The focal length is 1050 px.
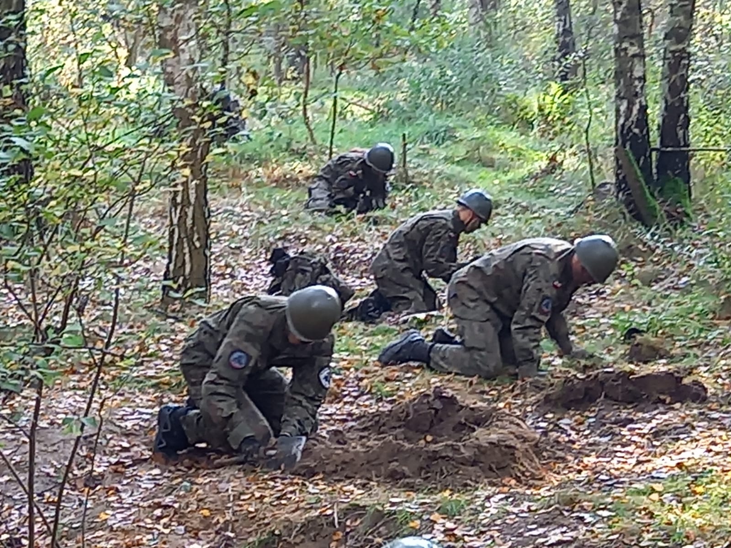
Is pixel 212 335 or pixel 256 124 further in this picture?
pixel 256 124

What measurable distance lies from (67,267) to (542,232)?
9015 millimetres

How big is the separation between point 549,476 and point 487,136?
13474 millimetres

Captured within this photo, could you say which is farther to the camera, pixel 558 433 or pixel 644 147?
pixel 644 147

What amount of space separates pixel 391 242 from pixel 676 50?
4.21 meters

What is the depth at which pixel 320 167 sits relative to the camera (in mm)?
17484

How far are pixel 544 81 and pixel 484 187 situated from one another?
5874mm

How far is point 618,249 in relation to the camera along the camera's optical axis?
11.6m

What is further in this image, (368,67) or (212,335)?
(368,67)

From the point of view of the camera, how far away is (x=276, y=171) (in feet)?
56.6

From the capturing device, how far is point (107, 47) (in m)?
11.3

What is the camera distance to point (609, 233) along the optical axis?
1211cm

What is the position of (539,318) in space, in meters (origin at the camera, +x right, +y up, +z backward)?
(1.36, -0.34, -8.22)

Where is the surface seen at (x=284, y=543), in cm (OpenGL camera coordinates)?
(-43, -142, -552)

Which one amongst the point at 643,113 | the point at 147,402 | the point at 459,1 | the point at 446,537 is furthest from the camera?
the point at 459,1

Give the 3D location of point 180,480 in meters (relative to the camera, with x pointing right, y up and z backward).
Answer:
(-1.16, -1.30, -6.62)

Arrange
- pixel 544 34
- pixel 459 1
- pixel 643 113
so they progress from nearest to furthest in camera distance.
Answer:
1. pixel 643 113
2. pixel 544 34
3. pixel 459 1

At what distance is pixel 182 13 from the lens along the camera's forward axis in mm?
9039

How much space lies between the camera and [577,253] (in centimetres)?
795

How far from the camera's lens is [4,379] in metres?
4.20

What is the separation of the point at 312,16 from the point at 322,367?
3874 millimetres

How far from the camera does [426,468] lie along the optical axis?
6.41 meters

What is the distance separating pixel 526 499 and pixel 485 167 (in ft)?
41.5
